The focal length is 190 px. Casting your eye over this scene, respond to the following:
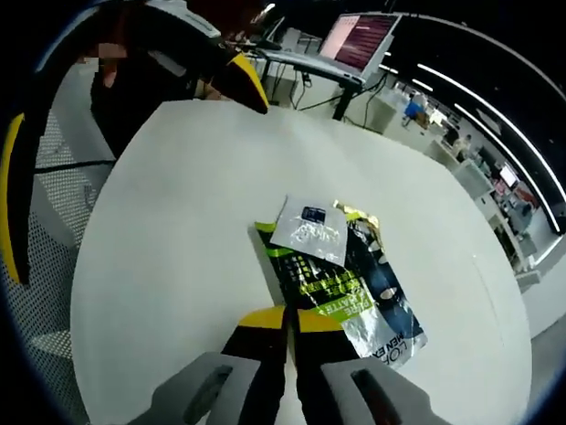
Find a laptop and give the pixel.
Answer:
(357, 42)

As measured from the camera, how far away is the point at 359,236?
17.9 centimetres

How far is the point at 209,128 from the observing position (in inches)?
10.09

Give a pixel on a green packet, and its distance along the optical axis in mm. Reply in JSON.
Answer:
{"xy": [320, 281], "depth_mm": 136}

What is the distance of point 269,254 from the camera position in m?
0.14

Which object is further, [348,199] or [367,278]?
[348,199]

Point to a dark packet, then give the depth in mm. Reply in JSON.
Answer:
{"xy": [382, 277], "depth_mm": 151}

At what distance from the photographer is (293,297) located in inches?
4.90

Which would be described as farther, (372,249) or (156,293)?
(372,249)

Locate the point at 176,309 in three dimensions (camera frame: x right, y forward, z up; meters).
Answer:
(-0.070, 0.099, -0.061)

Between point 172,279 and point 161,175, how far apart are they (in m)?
0.11

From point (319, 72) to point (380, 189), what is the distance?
336 mm

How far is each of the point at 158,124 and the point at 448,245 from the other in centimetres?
52.0

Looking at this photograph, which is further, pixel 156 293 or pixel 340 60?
pixel 340 60

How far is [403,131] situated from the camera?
6.886ft

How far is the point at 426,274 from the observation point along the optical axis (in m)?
0.18

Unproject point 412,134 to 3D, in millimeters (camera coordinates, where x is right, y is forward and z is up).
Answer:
(1678, 1971, 1045)

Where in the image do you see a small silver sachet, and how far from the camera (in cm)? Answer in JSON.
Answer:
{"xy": [308, 233], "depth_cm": 16.3}

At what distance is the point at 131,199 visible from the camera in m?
0.14

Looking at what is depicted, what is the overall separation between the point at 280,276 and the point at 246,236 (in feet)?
0.14

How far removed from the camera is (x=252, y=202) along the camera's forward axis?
17.9cm
